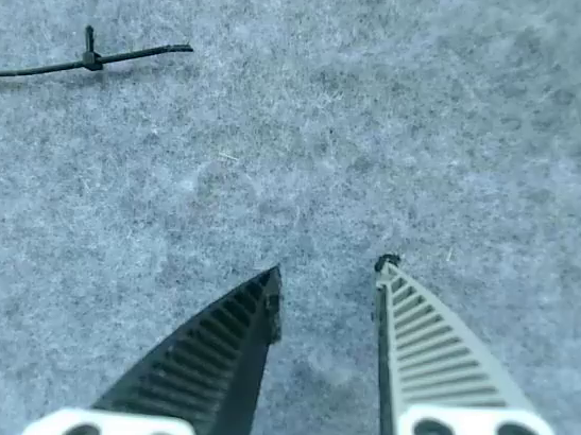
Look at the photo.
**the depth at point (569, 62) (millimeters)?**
approx. 117 mm

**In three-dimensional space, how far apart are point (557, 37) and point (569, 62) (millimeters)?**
approx. 7 mm

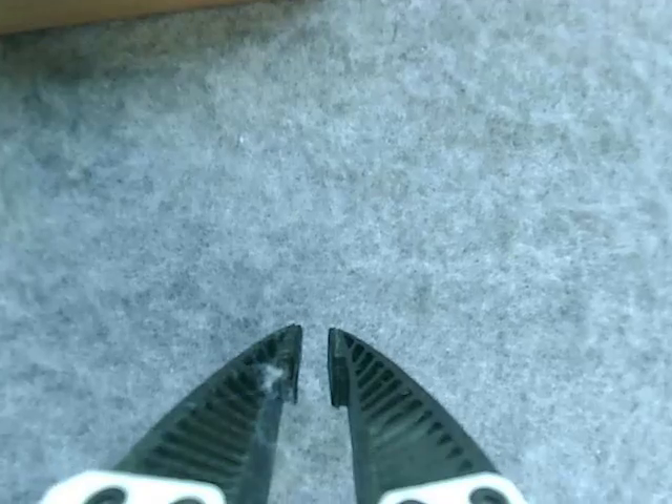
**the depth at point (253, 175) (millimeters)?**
approx. 139 mm

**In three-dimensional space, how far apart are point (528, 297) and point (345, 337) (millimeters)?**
approx. 59 mm

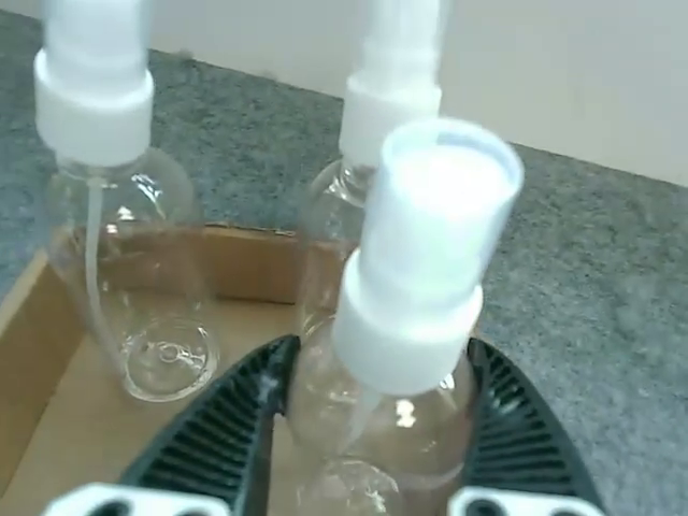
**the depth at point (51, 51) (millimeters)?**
approx. 94 mm

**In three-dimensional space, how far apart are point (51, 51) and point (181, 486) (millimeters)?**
approx. 84 mm

